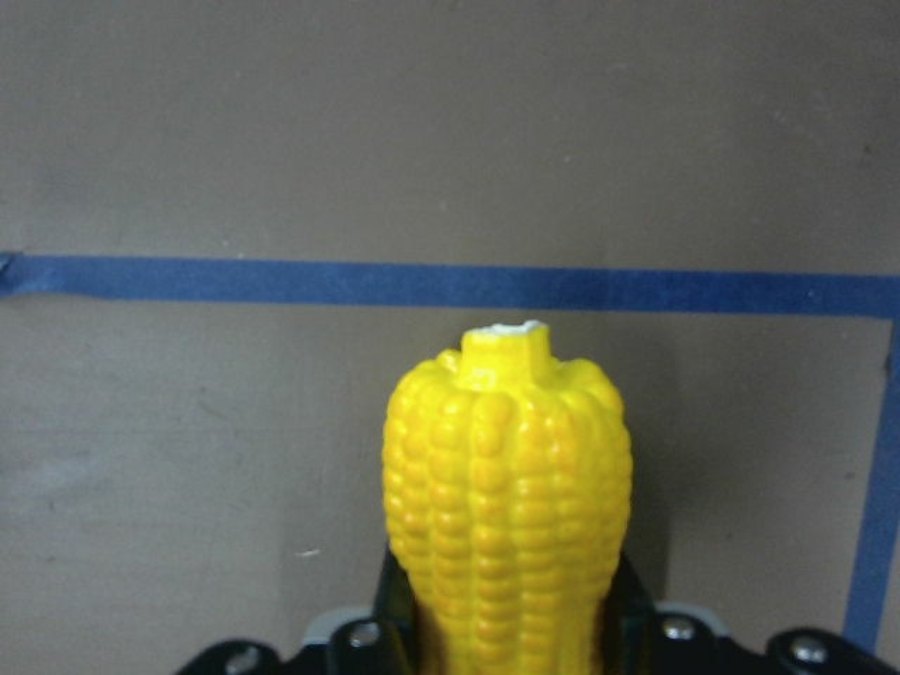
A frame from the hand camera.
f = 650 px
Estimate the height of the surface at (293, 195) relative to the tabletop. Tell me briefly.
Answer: The surface at (293, 195) is 0.000m above the tabletop.
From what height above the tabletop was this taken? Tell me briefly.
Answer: The camera is 0.153m above the tabletop.
